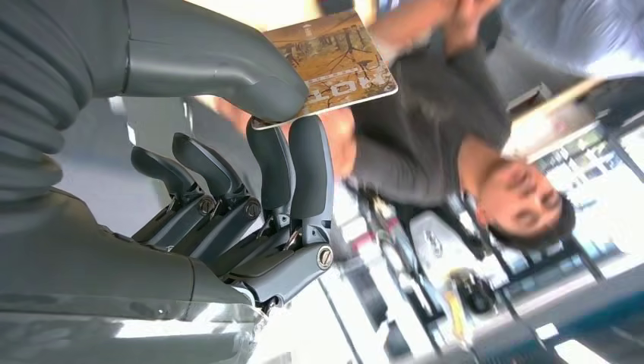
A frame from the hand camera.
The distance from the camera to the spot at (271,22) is 0.541 meters.
